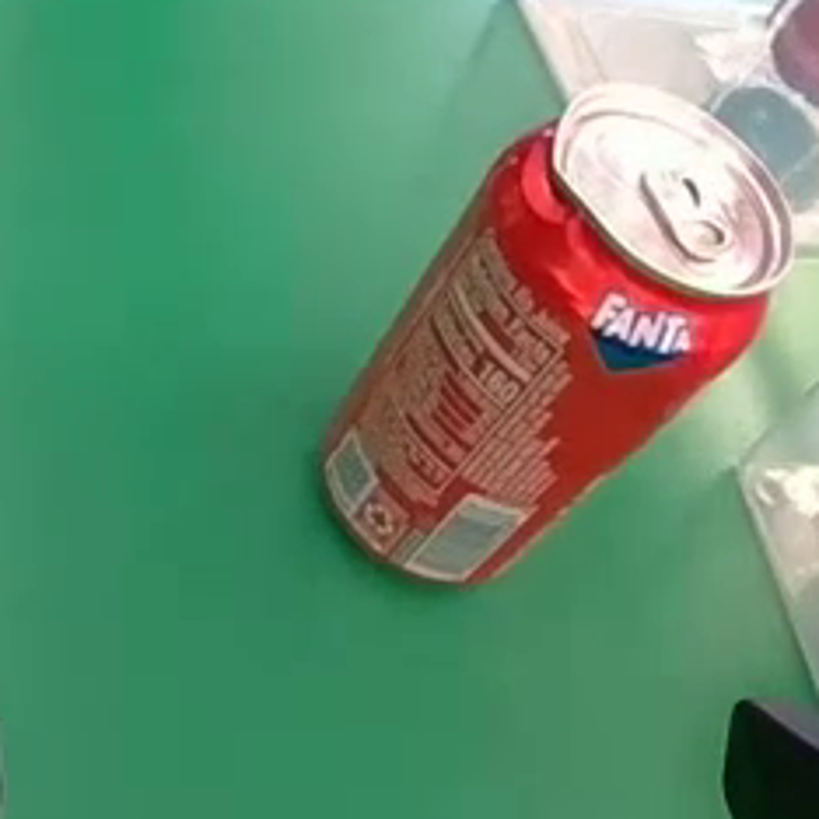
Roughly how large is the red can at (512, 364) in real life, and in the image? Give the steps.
Actual size ≈ 12.6 cm
Endpoints: (350, 527), (736, 141)
Size in pixels = √((736 − 350)² + (527 − 141)²) = 546 px
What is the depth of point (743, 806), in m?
0.106
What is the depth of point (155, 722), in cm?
27.0
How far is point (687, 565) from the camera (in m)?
0.351
